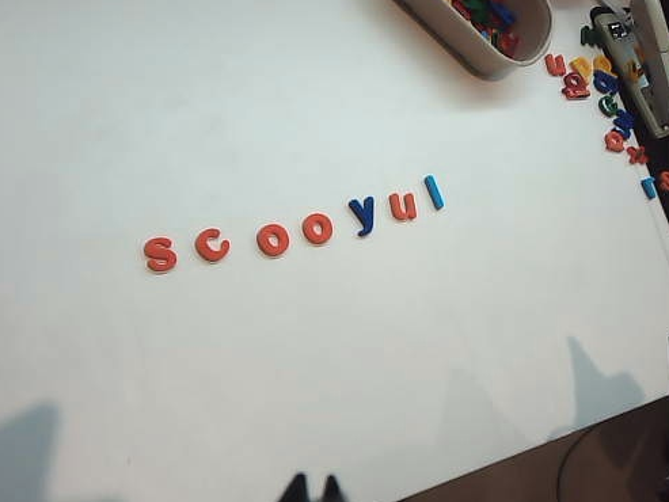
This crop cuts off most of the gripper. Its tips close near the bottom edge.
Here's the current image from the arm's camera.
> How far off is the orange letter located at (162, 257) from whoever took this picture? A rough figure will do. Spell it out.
Four hundred thirty-seven millimetres.
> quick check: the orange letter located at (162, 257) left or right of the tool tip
Left.
